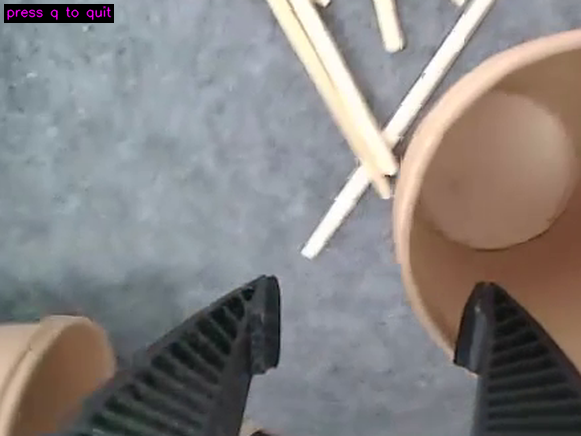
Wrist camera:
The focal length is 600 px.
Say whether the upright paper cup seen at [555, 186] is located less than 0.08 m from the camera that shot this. nope
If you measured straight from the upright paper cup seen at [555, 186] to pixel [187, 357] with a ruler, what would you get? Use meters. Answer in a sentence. The Euclidean distance from the upright paper cup seen at [555, 186] to pixel [187, 357] measures 0.143 m.
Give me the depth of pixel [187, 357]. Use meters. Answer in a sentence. The distance between the camera and pixel [187, 357] comes out to 0.107 m.
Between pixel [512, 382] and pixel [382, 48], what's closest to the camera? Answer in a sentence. Of pixel [512, 382] and pixel [382, 48], the lower depth value goes to pixel [512, 382].
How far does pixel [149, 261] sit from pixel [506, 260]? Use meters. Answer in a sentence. Pixel [149, 261] lies at a distance from pixel [506, 260] of about 0.124 m.
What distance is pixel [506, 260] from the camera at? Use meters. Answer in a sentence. Seen from the camera, pixel [506, 260] lies at a depth of 0.194 m.
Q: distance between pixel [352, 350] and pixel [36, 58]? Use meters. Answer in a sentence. The real-world distance between pixel [352, 350] and pixel [36, 58] is approximately 0.149 m.
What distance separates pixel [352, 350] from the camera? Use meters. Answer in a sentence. Pixel [352, 350] sits 0.220 m from the camera.
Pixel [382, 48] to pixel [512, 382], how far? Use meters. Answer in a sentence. Pixel [382, 48] and pixel [512, 382] are 0.134 m apart.
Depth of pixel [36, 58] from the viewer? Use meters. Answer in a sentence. From the lens, pixel [36, 58] is about 0.207 m away.
